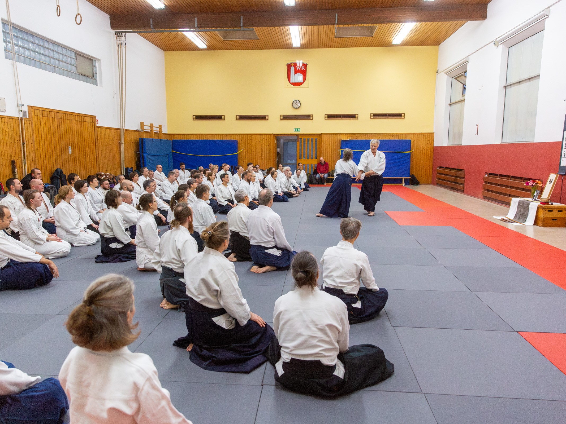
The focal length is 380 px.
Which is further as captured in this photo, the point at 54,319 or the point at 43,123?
the point at 43,123

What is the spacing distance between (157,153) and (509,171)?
43.7 ft

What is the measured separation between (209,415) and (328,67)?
57.7ft

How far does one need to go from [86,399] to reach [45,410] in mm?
964

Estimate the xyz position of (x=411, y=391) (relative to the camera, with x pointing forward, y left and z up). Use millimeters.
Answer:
(2714, -912, -1275)

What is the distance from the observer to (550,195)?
879 cm

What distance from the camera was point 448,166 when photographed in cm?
1590

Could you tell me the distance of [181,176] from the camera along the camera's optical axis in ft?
42.5

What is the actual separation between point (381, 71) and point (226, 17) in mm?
7660

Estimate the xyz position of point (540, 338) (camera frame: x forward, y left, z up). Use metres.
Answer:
(3.48, -2.32, -1.14)

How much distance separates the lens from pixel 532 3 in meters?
9.79

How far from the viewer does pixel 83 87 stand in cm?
1184

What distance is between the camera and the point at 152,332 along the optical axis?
3.56 m

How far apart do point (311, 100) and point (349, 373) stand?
16745 millimetres

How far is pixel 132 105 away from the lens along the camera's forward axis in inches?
592

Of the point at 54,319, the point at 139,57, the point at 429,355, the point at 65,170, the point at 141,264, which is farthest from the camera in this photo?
the point at 139,57

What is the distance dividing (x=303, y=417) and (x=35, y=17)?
1148cm

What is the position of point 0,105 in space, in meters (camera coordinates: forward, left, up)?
(8.65, 6.50, 2.46)

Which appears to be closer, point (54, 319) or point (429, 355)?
point (429, 355)

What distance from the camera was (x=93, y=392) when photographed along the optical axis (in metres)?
1.45

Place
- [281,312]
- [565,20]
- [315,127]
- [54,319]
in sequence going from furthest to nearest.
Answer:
[315,127], [565,20], [54,319], [281,312]

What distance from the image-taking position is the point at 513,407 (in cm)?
255

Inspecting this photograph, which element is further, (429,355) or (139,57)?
(139,57)
